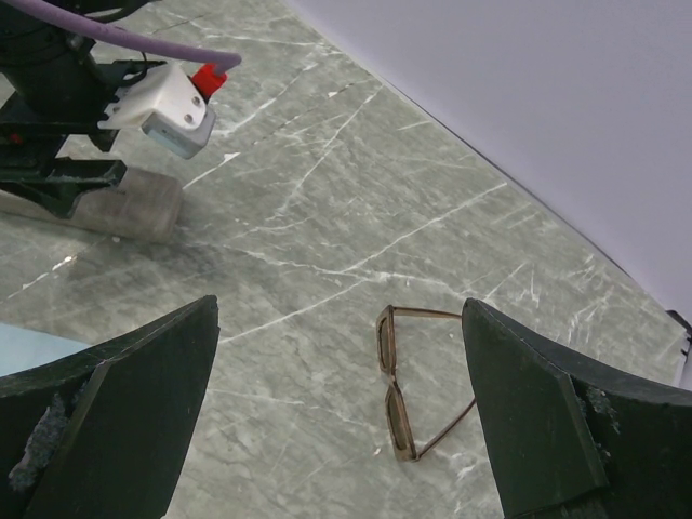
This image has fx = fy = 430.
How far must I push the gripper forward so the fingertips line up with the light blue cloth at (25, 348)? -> 8.5 centimetres
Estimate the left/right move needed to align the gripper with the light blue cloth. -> left: 27.3 centimetres
